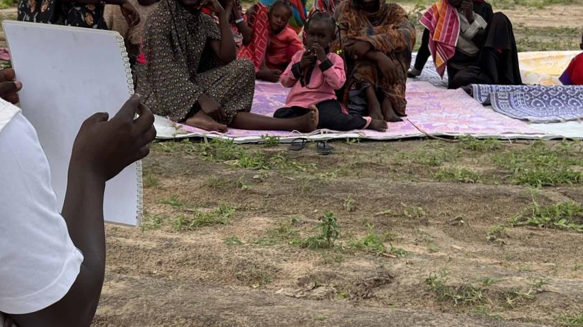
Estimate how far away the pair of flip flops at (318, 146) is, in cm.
550.0
